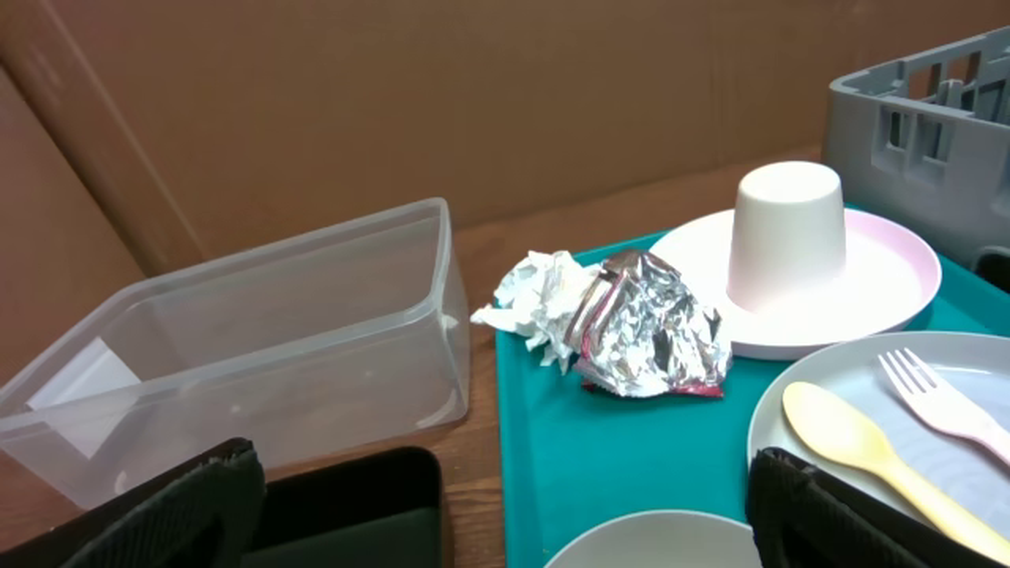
Q: Please compute the straight-line distance between the yellow spoon seen at (832,426) and the white plate seen at (969,357). Spell it out.
A: eight centimetres
Q: How long is the white cup seen at (786,250) physically? Spell it out.
A: ten centimetres
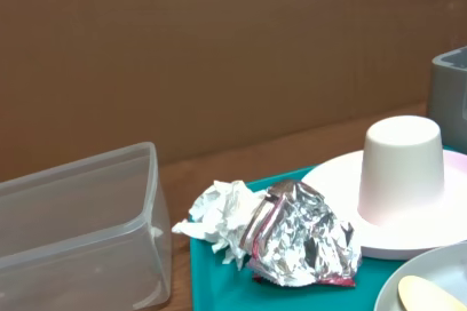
Q: Please compute the straight-line distance between the yellow spoon seen at (434,308) and the white cup seen at (401,180). Spell it out.
A: eleven centimetres
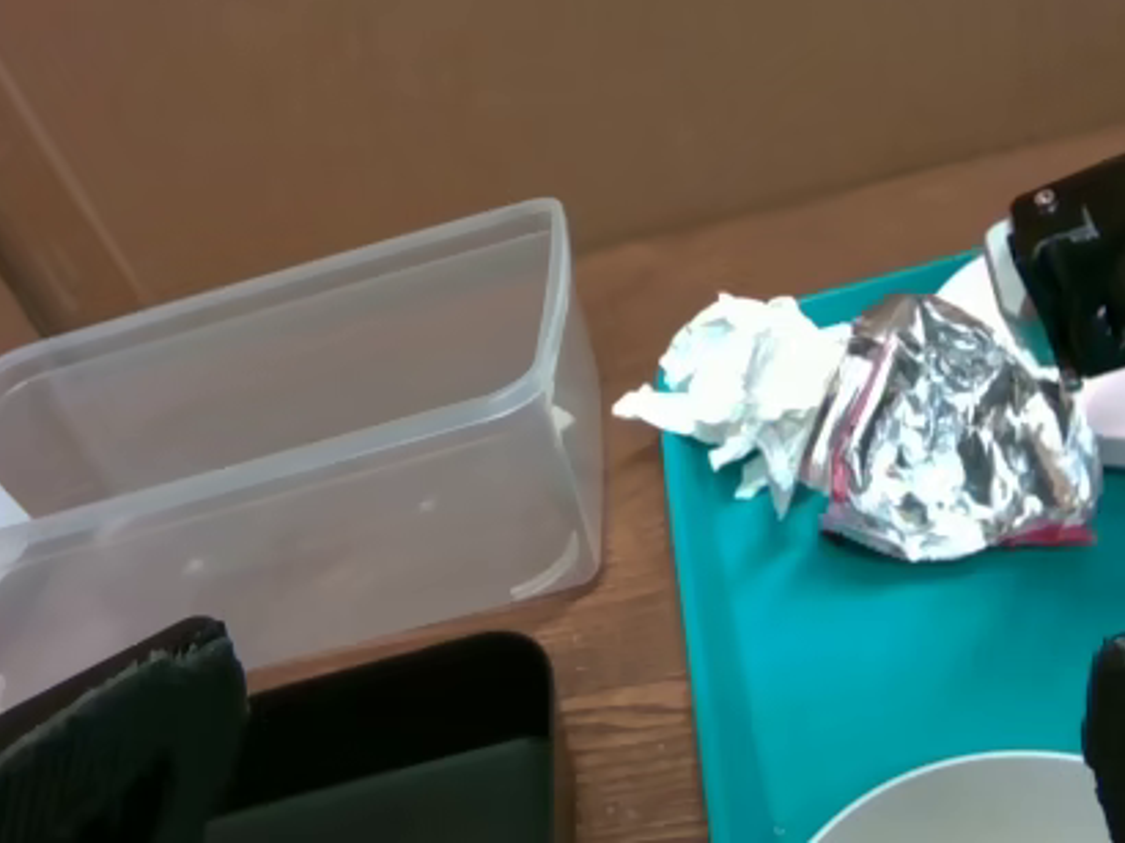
Q: Please compute the straight-line distance between the foil wrapper seen at (953,468) and the white plate seen at (1013,797). Spell it out.
A: thirteen centimetres
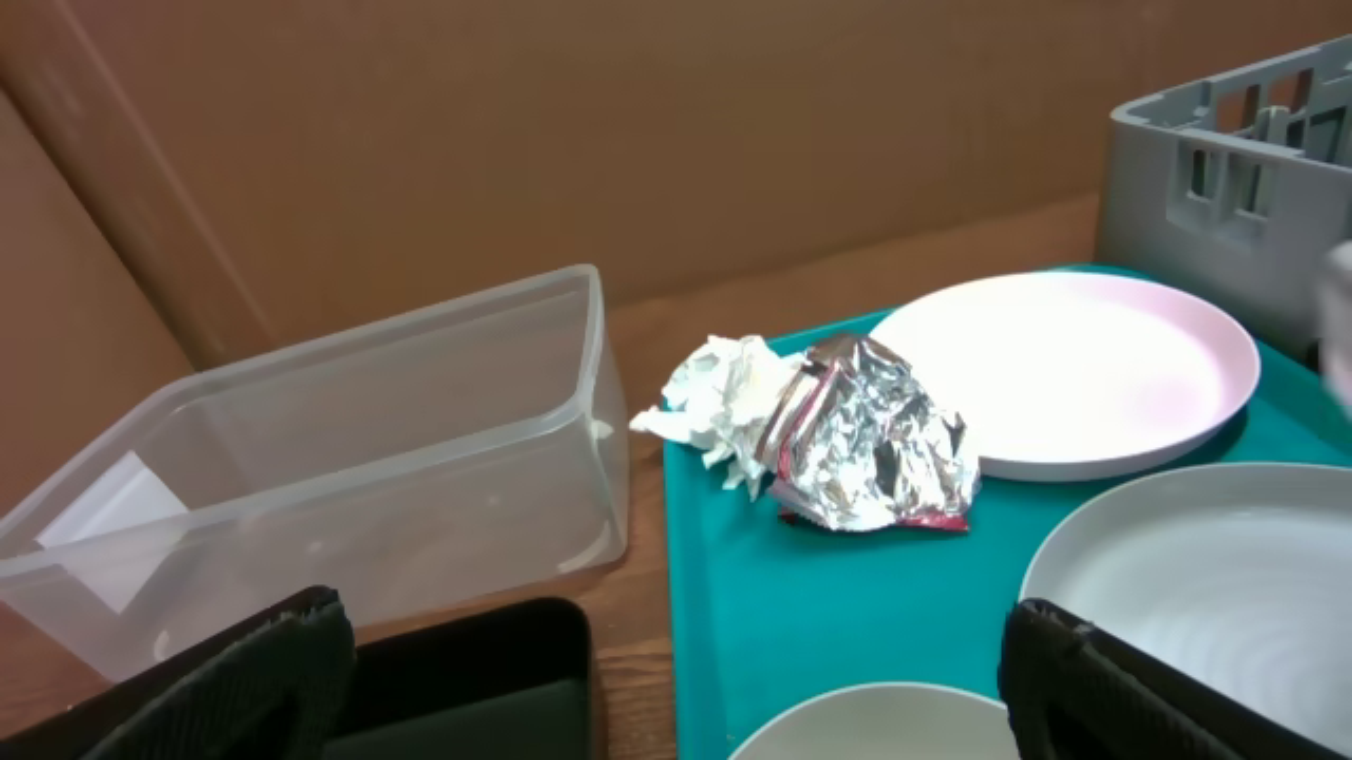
Q: Please compute the straight-line distance between the foil wrapper seen at (867,452) and the white plate seen at (1091,368). Spell it out.
A: sixteen centimetres
